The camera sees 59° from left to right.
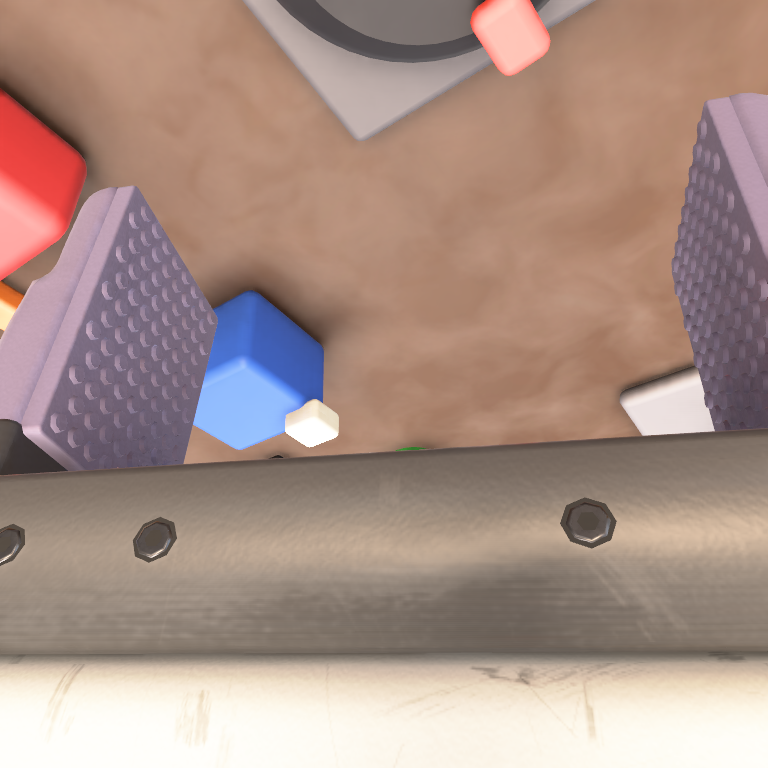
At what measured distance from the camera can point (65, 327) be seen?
10.3 centimetres

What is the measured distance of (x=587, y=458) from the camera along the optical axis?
2.58 inches

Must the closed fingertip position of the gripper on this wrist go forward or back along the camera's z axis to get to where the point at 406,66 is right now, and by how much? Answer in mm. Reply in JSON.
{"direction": "forward", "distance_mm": 97}

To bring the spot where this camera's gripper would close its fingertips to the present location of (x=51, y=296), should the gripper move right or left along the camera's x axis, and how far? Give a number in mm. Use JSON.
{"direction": "left", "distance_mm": 58}

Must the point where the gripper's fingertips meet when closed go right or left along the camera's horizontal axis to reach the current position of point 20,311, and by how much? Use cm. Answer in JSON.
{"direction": "left", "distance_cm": 6.3}

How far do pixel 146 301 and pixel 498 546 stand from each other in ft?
0.280

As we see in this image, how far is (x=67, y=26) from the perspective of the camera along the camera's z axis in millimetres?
220

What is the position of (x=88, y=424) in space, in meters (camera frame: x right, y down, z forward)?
(-0.044, 0.006, 0.102)

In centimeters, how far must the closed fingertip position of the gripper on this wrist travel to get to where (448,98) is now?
14.0

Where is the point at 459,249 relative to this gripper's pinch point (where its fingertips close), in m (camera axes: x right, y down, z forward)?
(0.028, -0.031, 0.177)

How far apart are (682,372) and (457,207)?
7.08 inches

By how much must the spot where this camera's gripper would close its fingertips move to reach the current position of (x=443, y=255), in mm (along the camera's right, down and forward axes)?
(21, -29, 180)

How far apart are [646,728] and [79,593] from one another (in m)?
0.053

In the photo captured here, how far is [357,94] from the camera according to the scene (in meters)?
0.232

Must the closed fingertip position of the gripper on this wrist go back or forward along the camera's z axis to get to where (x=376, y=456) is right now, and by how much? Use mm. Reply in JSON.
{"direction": "back", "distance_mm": 57}

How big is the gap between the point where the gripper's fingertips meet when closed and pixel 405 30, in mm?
92

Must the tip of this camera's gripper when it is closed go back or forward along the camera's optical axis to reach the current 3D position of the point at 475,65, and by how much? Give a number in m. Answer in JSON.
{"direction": "forward", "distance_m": 0.097}

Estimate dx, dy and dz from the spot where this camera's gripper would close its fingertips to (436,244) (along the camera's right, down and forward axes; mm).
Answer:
(17, -33, 174)

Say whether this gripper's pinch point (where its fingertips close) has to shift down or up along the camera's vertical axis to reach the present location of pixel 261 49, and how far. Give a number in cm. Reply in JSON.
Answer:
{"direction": "up", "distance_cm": 8.3}

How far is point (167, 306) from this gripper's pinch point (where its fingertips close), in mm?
49
